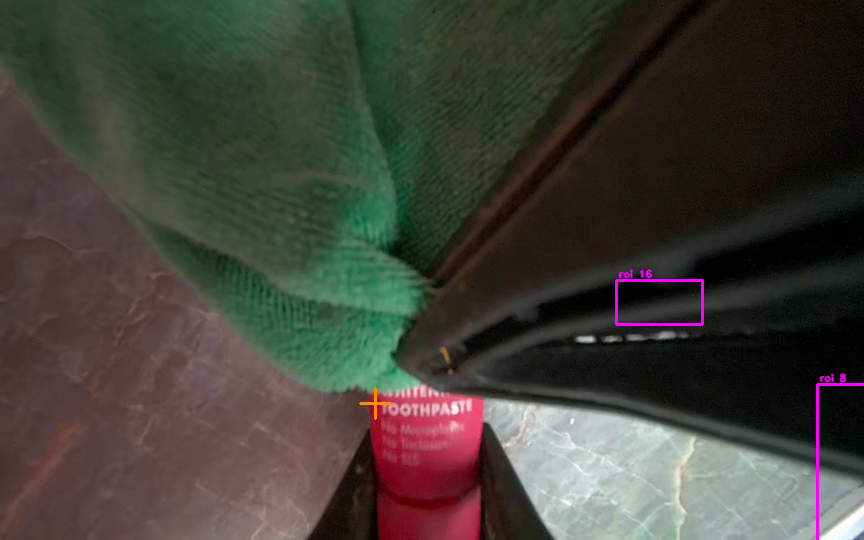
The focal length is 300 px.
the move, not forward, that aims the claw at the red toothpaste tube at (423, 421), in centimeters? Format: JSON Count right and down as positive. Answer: {"right_cm": -0.1, "down_cm": -2.6}
